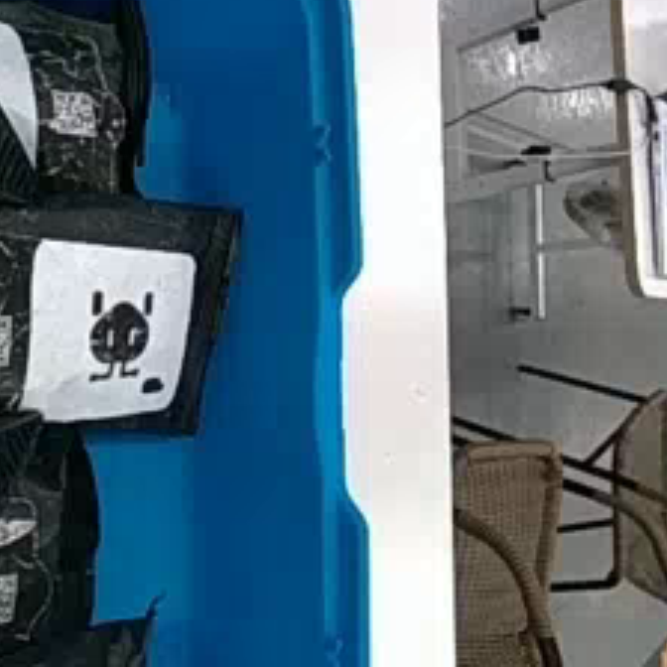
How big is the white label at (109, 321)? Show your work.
Real size ≈ 5.4 cm
Opposite edges: (100, 418), (116, 249)
Apparent size = √((116 − 100)² + (418 − 249)²) = 170 px
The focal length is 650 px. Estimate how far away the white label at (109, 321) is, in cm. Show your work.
Distance from the camera = focal length × real size / apparent size = 650 × 5.4 / 170 = 20.6 cm
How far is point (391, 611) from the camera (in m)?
0.363
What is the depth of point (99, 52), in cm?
21.4
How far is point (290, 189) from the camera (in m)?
0.237
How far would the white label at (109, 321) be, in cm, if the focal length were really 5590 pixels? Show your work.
Distance from the camera = focal length × real size / apparent size = 5590 × 5.4 / 170 = 177.6 cm
